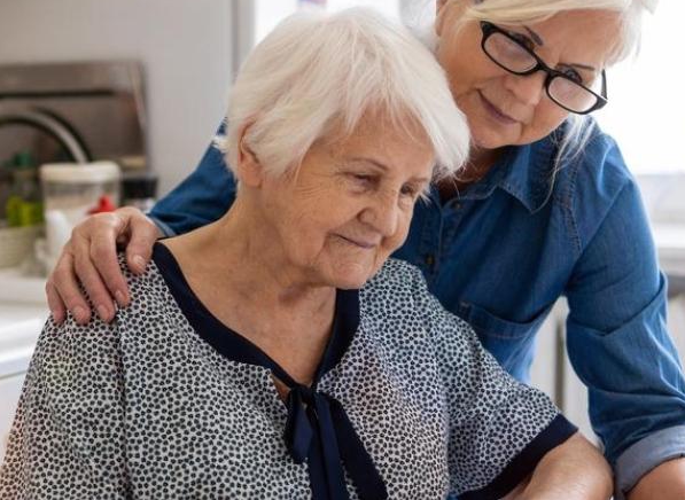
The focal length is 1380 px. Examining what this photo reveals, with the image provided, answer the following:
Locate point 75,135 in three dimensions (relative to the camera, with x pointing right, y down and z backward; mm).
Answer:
(-528, -226, -2713)

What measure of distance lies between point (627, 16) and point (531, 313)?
0.37m

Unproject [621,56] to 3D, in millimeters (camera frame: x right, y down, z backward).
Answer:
(289, -201, -1456)

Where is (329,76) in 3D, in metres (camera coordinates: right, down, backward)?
(-0.01, -0.15, -1.20)

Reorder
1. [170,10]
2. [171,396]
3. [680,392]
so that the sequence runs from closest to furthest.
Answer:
[171,396] → [680,392] → [170,10]

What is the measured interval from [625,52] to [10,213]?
161cm

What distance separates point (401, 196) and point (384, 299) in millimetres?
169

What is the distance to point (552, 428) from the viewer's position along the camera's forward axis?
1.39 metres

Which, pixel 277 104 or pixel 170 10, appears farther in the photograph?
pixel 170 10

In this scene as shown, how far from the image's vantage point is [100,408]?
1.17 m

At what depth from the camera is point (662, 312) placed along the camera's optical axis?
157 centimetres

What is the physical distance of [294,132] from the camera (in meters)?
1.21

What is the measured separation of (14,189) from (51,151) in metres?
0.11

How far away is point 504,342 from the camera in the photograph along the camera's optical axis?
162 cm

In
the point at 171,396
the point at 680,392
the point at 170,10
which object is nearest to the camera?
the point at 171,396

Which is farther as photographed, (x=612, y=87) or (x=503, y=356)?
(x=612, y=87)

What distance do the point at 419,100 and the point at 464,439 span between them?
14.5 inches

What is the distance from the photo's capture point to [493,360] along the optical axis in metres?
1.43

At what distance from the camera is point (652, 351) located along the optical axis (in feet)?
4.94

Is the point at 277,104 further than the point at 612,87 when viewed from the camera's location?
No

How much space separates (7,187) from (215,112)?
0.50 m

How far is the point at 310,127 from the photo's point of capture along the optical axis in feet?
3.95

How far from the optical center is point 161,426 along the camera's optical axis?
1.19m
